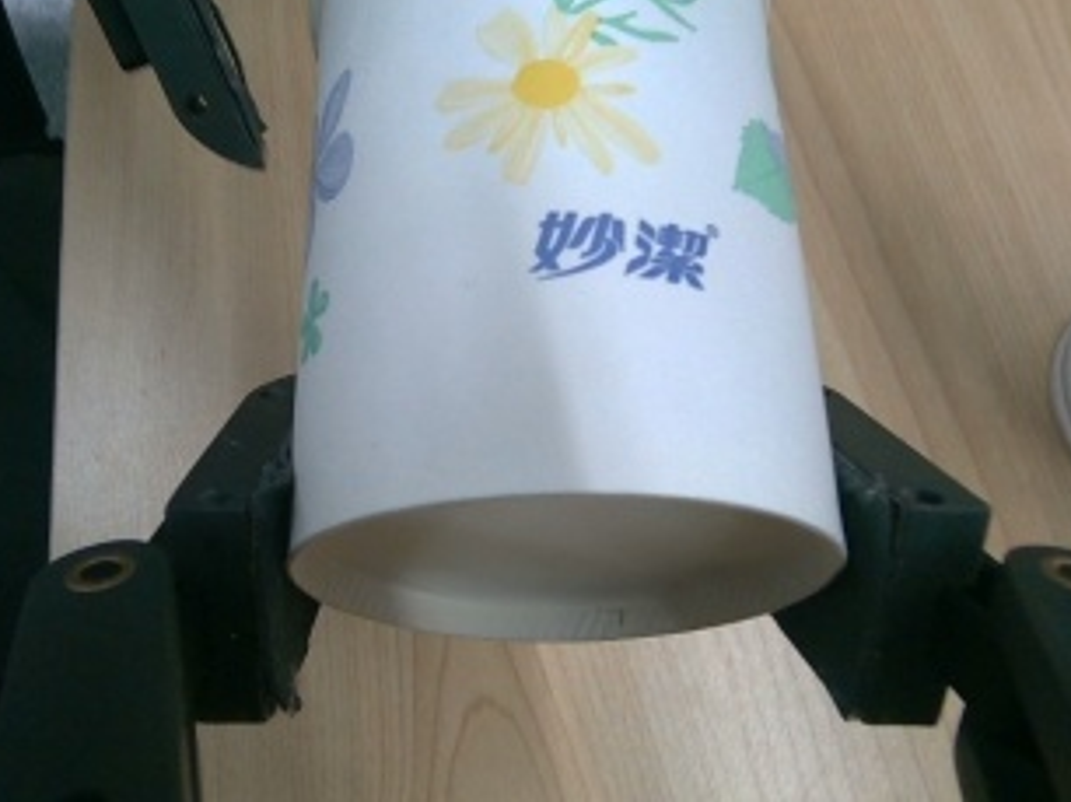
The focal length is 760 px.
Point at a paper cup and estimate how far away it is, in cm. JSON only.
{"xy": [565, 464], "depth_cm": 5.9}
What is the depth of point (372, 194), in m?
0.072
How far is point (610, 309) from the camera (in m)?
0.063
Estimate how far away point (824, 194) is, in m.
0.220
